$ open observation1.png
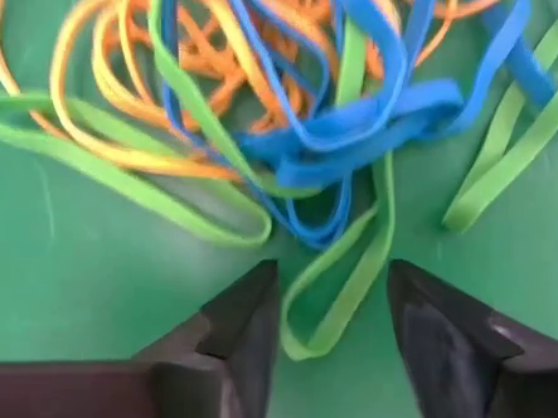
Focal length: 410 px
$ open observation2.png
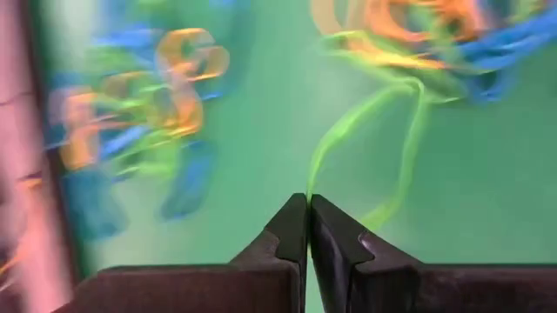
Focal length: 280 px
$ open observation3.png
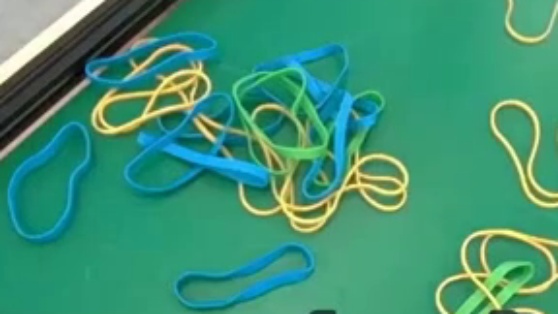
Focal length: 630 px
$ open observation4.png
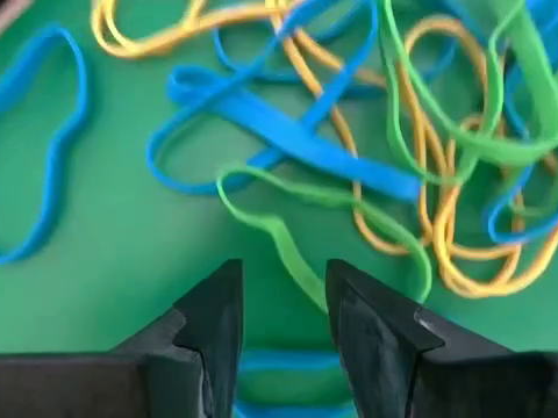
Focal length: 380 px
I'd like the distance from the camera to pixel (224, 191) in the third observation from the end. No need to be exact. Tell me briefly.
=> The camera is 22 centimeters from pixel (224, 191) in the third observation from the end.
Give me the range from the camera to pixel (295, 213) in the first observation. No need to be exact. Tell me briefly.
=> It's about 11 centimeters away.
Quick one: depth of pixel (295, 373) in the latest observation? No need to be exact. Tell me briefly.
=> Around 12 centimeters.
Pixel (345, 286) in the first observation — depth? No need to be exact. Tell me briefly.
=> I'd say 11 centimeters.
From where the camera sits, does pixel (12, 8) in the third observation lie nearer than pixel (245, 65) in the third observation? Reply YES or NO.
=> NO
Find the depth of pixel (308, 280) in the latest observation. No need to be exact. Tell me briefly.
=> Depth: 11 centimeters.
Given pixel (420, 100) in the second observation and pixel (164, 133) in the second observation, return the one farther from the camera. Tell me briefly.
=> Pixel (164, 133) in the second observation.
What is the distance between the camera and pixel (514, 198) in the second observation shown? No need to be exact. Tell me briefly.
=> Pixel (514, 198) in the second observation shown sits about 15 centimeters away.
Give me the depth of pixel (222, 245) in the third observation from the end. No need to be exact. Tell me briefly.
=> Depth: 23 centimeters.
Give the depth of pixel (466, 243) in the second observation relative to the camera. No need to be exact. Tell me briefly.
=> That's 16 centimeters.
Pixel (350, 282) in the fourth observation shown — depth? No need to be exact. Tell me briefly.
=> It's 9 centimeters away.
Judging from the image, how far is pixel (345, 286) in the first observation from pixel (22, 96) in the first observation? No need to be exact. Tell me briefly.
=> I get 10 centimeters.
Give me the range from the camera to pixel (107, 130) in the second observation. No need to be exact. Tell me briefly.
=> Approximately 25 centimeters.
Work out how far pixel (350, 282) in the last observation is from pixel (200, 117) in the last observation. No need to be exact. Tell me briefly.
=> ~7 centimeters
